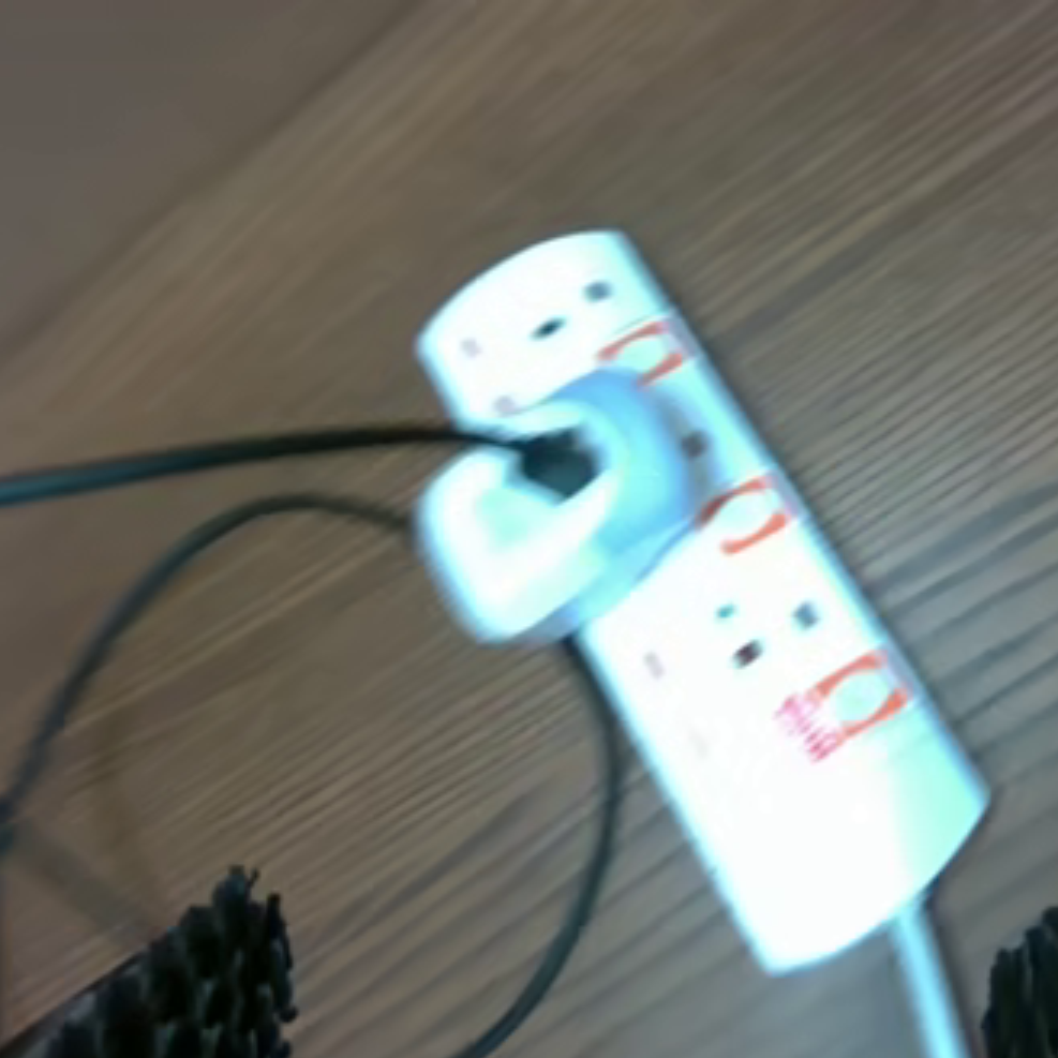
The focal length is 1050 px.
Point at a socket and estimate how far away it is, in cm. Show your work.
Position in the image: (805, 760)
Edge pixels: (590, 652), (814, 524)
Size in the image = √((814 - 590)² + (652 - 524)²) = 258 px
Actual size ≈ 6.9 cm
Distance from the camera = focal length × actual size / size in the image = 1050 × 6.9 / 258 = 28.1 cm
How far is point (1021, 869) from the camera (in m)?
0.263
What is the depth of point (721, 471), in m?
0.278
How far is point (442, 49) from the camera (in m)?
0.361
